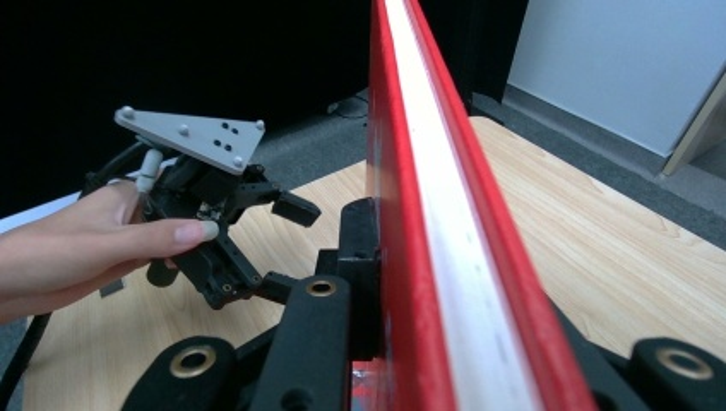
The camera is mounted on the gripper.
I need to know which is nearer the camera, the point at (572, 279) or the point at (103, 129). the point at (572, 279)
Say how far the point at (687, 31) is from the point at (468, 52). In mm, please. about 647 millimeters
Is the point at (687, 31) less than 500 millimeters out from the lens? Answer yes or no. no
Assess if the point at (653, 144) is at a larger distance from the camera than the point at (540, 76). Answer yes or no. no
